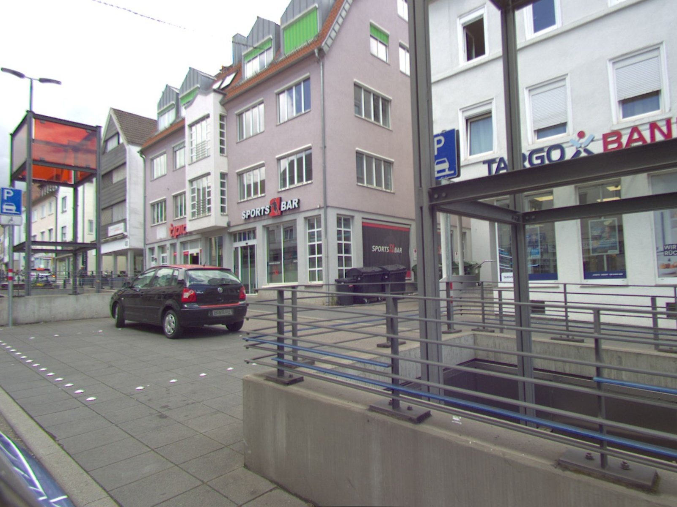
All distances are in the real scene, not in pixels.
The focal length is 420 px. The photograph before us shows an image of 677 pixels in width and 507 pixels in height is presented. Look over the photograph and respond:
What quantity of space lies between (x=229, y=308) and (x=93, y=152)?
8023mm

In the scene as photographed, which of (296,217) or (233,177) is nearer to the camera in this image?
(296,217)

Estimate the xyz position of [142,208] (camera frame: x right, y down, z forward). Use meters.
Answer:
(-14.56, -3.25, 32.24)

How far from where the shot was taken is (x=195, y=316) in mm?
8403

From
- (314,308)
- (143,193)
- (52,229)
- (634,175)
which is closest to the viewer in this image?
(634,175)

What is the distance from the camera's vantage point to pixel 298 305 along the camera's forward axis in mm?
17106

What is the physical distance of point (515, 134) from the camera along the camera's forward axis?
163 inches

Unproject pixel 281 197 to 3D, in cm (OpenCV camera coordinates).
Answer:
(-253, -245, 1898)

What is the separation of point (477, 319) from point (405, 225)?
32.7ft

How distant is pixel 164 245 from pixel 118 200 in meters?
9.17

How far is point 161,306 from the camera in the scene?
339 inches

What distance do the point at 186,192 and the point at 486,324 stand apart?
1843 centimetres

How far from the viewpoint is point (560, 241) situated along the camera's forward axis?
35.2ft

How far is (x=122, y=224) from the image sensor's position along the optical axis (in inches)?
1259

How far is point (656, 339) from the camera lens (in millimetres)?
8262

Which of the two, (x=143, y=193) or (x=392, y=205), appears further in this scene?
(x=143, y=193)

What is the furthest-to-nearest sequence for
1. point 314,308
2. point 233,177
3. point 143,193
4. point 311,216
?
point 143,193, point 233,177, point 311,216, point 314,308

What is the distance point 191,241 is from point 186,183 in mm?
3491

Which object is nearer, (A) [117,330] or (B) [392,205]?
(A) [117,330]

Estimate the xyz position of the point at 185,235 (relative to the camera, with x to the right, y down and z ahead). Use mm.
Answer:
(-9002, -1057, 25310)

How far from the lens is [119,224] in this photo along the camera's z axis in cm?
3247

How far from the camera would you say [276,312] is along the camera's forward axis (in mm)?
14252

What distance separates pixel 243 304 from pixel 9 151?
33.8 ft
